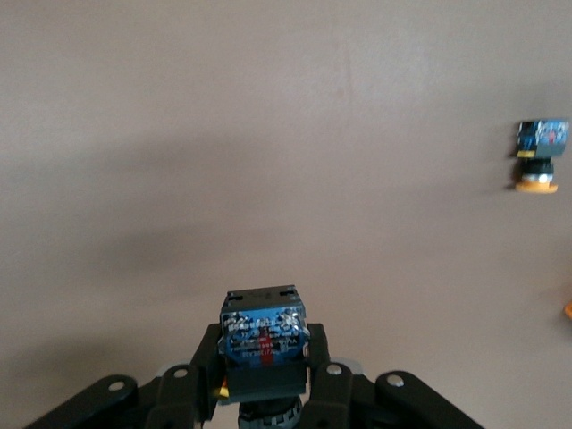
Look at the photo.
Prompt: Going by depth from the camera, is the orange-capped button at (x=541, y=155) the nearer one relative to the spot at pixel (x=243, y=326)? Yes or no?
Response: No

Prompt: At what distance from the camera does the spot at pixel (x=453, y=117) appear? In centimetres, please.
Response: Approx. 37.4 centimetres

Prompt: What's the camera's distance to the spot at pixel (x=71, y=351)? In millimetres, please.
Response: Approx. 408 millimetres

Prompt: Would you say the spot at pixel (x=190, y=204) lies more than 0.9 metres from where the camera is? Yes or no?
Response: No

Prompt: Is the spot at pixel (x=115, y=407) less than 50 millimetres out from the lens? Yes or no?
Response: No

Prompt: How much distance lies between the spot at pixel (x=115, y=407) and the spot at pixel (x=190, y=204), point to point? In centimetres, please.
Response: Approx. 28.7 centimetres

